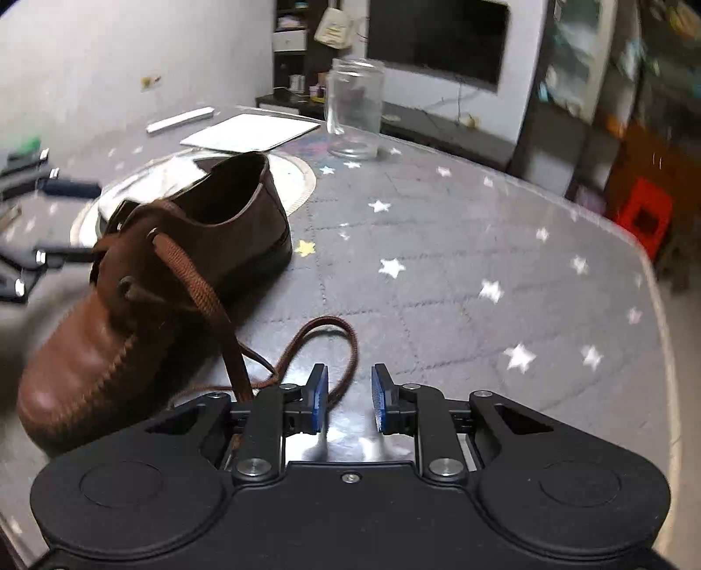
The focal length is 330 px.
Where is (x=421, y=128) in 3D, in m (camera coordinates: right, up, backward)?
(0.442, 1.011, -1.827)

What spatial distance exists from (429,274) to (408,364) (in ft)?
0.308

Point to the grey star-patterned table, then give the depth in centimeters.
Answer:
(482, 241), 31.1 centimeters

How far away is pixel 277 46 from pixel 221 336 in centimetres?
285.7

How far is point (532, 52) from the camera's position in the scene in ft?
4.667

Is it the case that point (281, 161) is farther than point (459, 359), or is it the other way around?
point (281, 161)

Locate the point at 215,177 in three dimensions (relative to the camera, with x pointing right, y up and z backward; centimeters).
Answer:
(-10.5, 8.8, -22.9)

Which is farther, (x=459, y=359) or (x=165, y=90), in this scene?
(x=165, y=90)

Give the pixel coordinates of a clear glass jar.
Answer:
(355, 105)

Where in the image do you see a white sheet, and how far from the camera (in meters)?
[250, 132], 0.508 meters

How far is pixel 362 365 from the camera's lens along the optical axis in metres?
0.203

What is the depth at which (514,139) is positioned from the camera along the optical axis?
6.193ft

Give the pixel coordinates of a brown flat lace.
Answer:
[206, 298]

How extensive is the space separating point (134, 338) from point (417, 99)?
8.419 ft

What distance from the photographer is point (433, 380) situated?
0.646ft

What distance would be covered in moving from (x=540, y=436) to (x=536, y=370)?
170 millimetres

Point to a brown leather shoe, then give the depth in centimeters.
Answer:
(132, 307), 14.2 centimeters

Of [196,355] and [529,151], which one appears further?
[529,151]

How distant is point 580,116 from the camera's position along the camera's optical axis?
1248mm

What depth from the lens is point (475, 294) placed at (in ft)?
0.835

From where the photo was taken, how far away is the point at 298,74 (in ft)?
7.498

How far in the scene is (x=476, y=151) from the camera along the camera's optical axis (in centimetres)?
164.4
